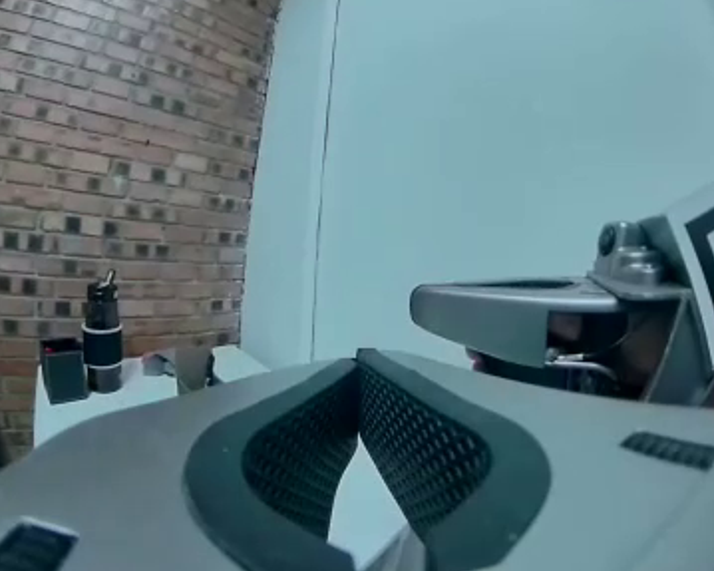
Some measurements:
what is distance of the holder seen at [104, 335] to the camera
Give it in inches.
22.3 in
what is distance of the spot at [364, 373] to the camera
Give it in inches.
4.2 in
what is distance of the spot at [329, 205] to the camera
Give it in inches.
30.1 in
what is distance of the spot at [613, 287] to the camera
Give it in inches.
4.4 in
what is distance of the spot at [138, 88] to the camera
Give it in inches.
26.2 in
